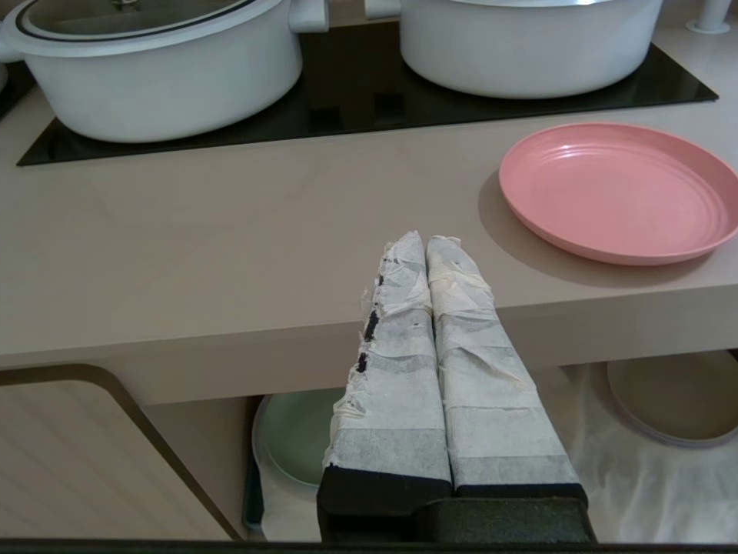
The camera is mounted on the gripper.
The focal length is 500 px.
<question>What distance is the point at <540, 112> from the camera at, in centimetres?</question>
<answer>about 56.8 centimetres</answer>
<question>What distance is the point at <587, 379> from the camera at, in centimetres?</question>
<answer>about 77.2 centimetres</answer>
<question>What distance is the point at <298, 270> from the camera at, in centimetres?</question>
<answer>about 41.4 centimetres</answer>
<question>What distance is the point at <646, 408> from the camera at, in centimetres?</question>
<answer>about 72.9 centimetres</answer>
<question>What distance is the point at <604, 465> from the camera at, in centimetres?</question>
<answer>about 70.1 centimetres</answer>
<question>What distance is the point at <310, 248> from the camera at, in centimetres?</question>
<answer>about 43.1 centimetres</answer>
